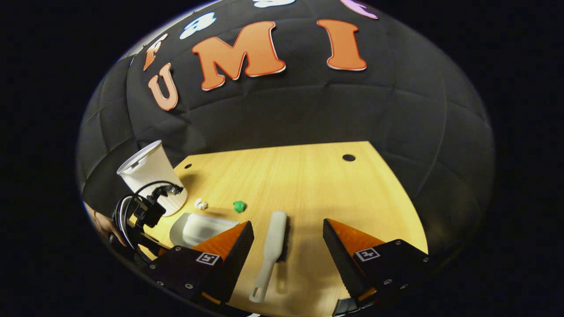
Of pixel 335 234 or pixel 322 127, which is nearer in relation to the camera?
pixel 335 234

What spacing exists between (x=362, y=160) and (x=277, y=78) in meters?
0.469

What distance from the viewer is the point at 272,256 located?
18.9cm

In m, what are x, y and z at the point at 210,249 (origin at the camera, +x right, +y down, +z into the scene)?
(-0.059, 0.081, 0.082)

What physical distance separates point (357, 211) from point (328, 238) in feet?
0.792

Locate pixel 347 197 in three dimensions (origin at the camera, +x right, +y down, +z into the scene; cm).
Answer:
(17.9, 11.3, 35.0)

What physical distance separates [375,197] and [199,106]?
30.48 inches

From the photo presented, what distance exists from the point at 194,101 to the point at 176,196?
466 millimetres

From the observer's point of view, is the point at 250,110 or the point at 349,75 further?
the point at 250,110

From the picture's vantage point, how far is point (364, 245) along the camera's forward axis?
7.9 cm

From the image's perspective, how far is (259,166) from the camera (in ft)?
1.834

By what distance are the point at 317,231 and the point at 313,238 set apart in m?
0.022

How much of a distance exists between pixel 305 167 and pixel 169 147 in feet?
2.704

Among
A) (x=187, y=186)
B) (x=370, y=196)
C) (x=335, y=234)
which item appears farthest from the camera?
(x=187, y=186)

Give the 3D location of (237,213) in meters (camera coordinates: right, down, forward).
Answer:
(-0.128, 0.164, 0.360)

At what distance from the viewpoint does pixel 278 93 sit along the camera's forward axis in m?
0.467

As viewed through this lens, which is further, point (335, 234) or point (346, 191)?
point (346, 191)

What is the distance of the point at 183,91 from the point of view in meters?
0.454

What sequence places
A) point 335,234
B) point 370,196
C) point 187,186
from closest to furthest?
point 335,234 < point 370,196 < point 187,186

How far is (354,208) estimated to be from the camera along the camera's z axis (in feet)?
1.024

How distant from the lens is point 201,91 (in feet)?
1.517

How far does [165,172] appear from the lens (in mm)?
344

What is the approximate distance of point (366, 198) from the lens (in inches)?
13.02
